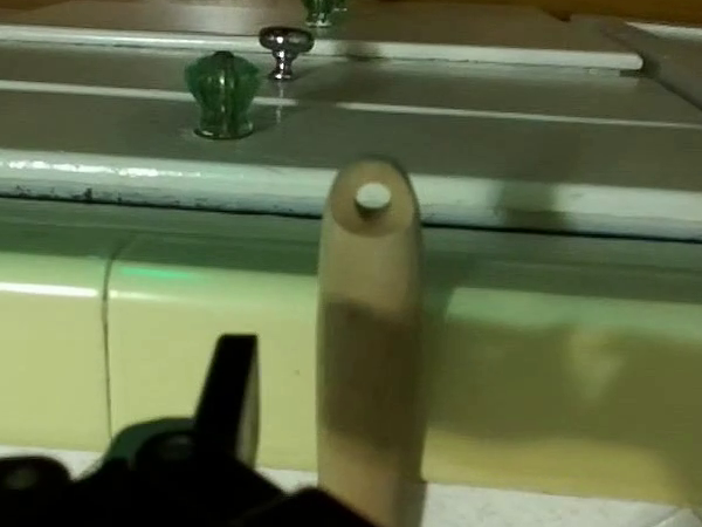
Q: What is the distance between the camera and the spot at (481, 38)?
A: ~647 millimeters.
Q: I need to know which is nearer the camera, the spot at (392, 94) or the spot at (480, 415).
A: The spot at (480, 415).
Q: Check which of the spot at (391, 196) and the spot at (634, 368) is farther from the camera.
A: The spot at (634, 368).
Q: Would you say the spot at (66, 197) sits under 420 millimeters away from the camera? Write 1 for yes and 0 for no.
A: 1
